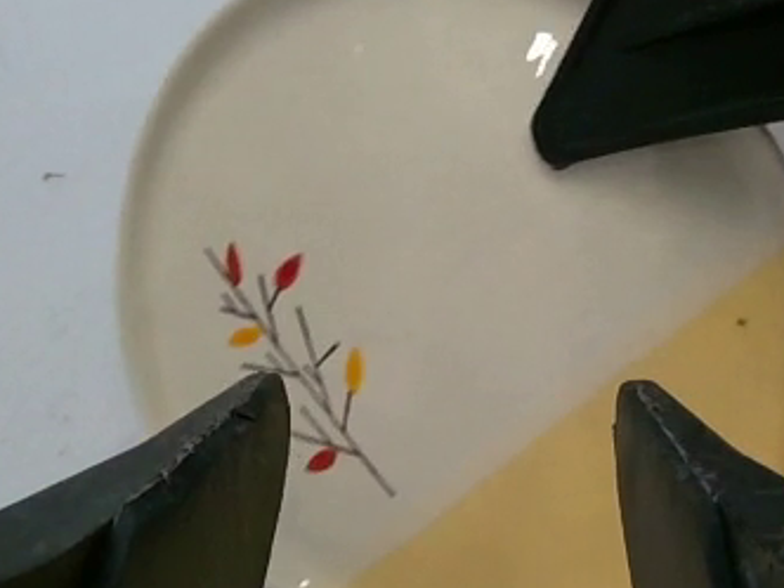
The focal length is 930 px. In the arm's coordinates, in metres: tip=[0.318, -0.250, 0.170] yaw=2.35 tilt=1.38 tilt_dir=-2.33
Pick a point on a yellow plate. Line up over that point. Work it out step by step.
Yellow plate: pixel (348, 225)
Going straight down, the gripper lands at: (535, 566)
Offset right in the image ≈ -0.047 m
Offset up in the image ≈ 0.089 m
Image right, in the arm's axes = (cos(yaw), sin(yaw)) = (cos(2.35), sin(2.35)) = (-0.703, 0.711)
Image up, in the arm's axes = (-sin(yaw), cos(yaw)) = (-0.711, -0.703)
Move = offset right · image right + offset up · image up = -0.047 · (-0.703, 0.711) + 0.089 · (-0.711, -0.703) = (-0.030, -0.096) m
Goal = tip + move = (0.318, -0.250) + (-0.030, -0.096) = (0.288, -0.346) m
Distance to move = √((-0.030)² + (-0.096)²) = 0.101 m
Already lined up (within 0.02 m)? 0.101 ≥ 0.02, so no
